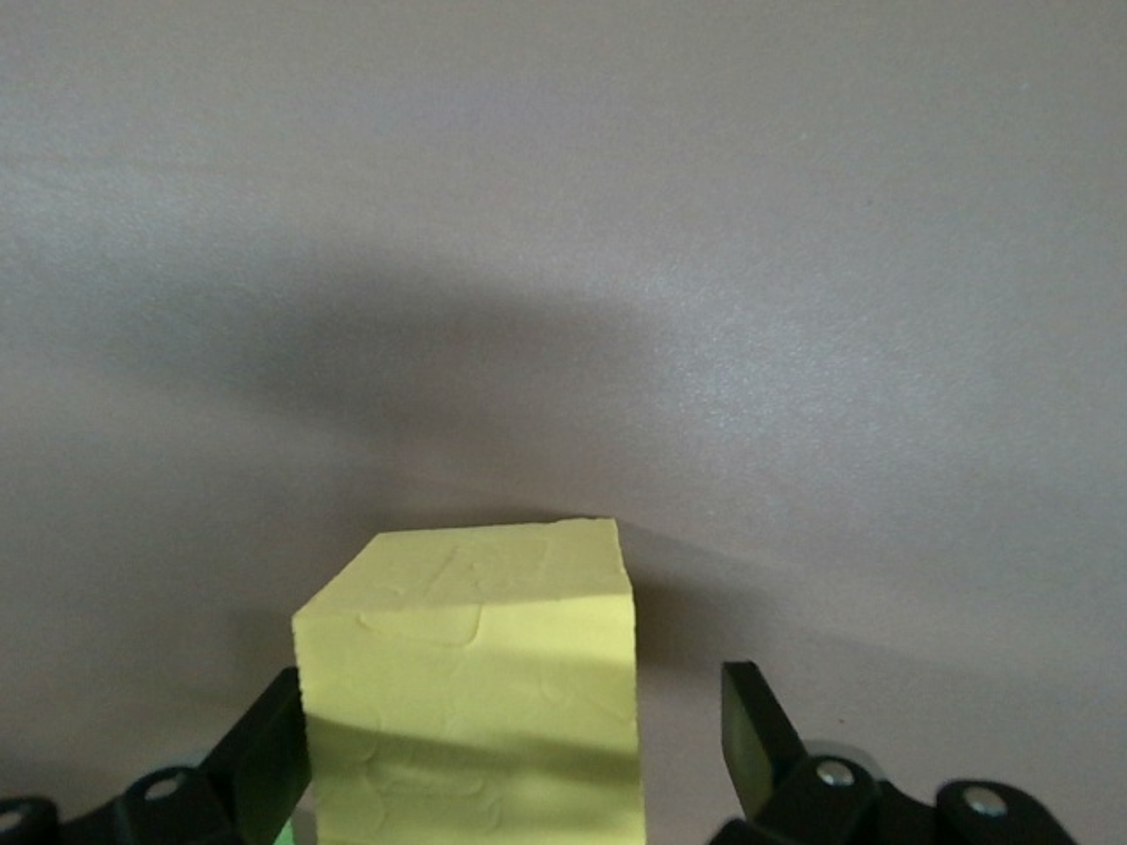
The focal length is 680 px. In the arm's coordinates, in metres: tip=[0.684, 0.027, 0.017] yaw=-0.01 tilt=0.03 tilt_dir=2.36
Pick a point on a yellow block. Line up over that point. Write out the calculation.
Yellow block: at (474, 687)
Where the gripper would land: (523, 673)
Gap right in the picture ≈ -0.005 m
Gap up in the picture ≈ 0.017 m, after correcting for the viewing angle (in raw pixels, the point is below the landing spot)
Picture right, in the arm's axes = (cos(yaw), sin(yaw)) = (cos(-0.01), sin(-0.01)) = (1.000, -0.010)
Picture up, in the arm's axes = (-sin(yaw), cos(yaw)) = (0.010, 1.000)
Move = gap right × picture right + gap up × picture up = -0.005 × (1.000, -0.010) + 0.017 × (0.010, 1.000) = (-0.005, 0.017) m
Goal = tip + move = (0.684, 0.027) + (-0.005, 0.017) = (0.679, 0.044) m
Distance to move = √((-0.005)² + 0.017²) = 0.018 m
Already lined up (within 0.02 m)? 0.018 < 0.02, so yes
